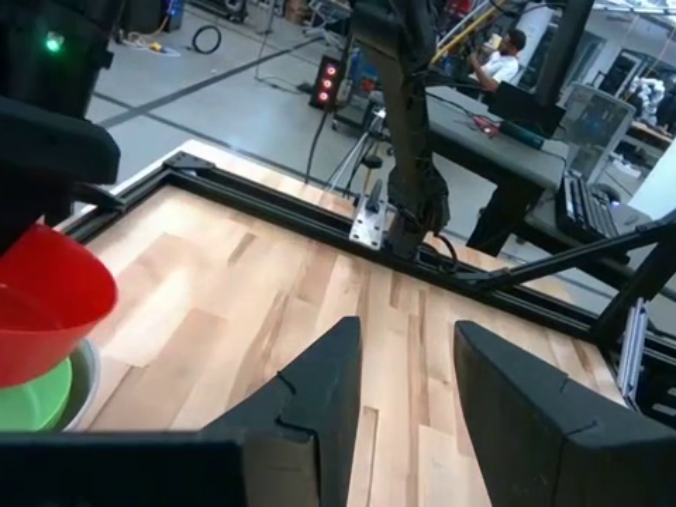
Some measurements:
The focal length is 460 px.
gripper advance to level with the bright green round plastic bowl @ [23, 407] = 6.5 in
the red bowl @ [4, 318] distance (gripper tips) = 10.6 in
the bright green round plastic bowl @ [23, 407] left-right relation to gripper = left
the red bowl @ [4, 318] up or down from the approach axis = down
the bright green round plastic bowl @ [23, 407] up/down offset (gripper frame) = down 6.0 in
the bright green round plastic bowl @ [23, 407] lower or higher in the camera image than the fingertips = lower
